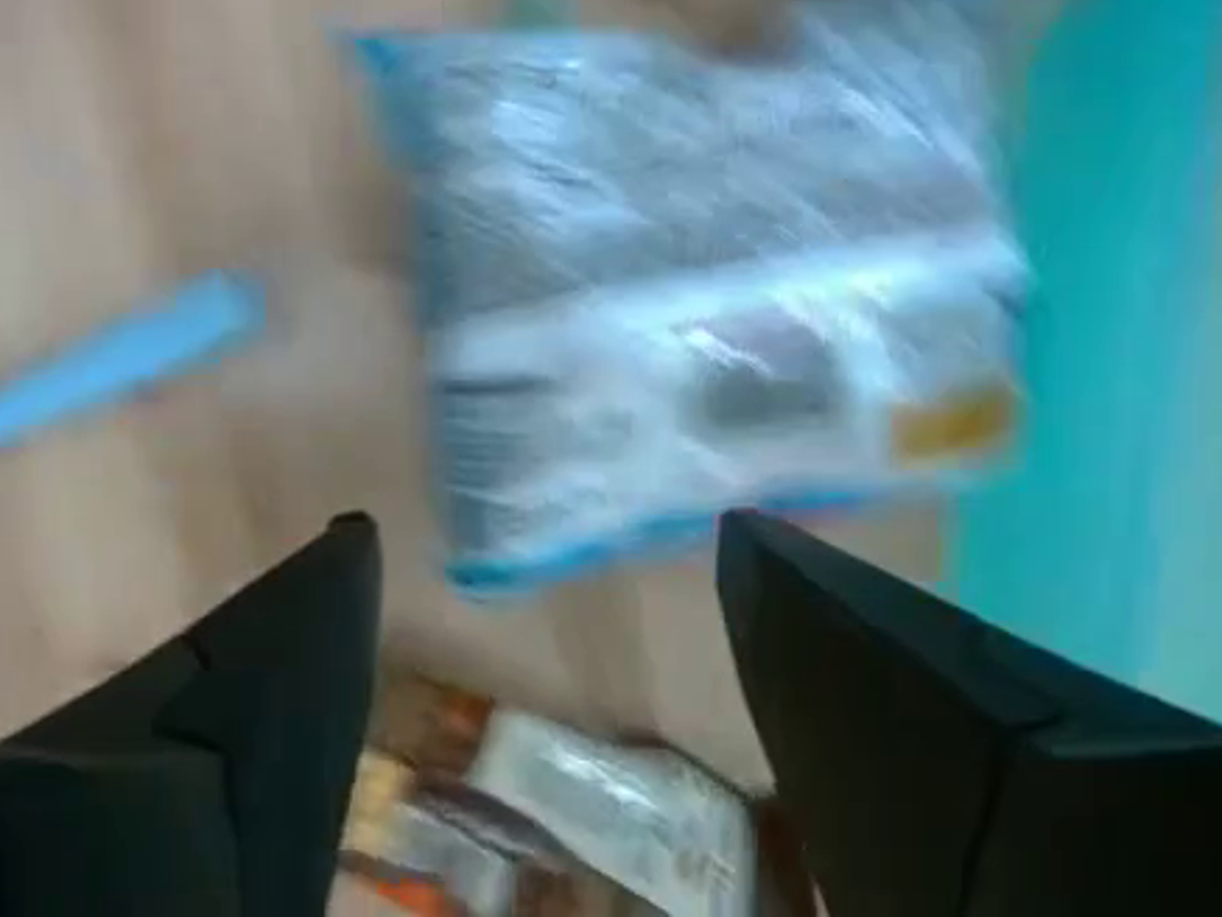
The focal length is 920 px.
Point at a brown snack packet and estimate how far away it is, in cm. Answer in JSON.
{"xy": [560, 806], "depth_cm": 18.5}
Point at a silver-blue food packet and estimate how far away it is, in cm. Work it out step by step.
Position in the image: (714, 387)
Endpoints: (419, 317), (1009, 215)
Apparent size = √((1009 - 419)² + (317 - 215)²) = 599 px
True size ≈ 11.7 cm
Distance = focal length · true size / apparent size = 920 · 11.7 / 599 = 18.0 cm
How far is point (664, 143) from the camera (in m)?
0.168
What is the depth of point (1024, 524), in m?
0.218
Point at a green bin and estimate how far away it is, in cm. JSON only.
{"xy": [1203, 331], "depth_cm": 21.7}
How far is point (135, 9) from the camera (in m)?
0.204
